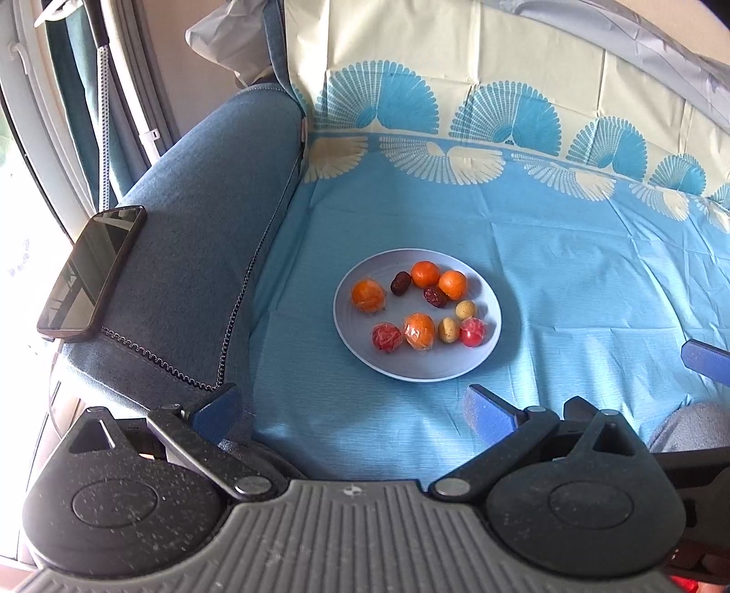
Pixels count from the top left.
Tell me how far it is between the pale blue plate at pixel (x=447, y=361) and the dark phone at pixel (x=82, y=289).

Around 37 centimeters

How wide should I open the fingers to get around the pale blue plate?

Around 19 centimeters

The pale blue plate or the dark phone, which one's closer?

The dark phone

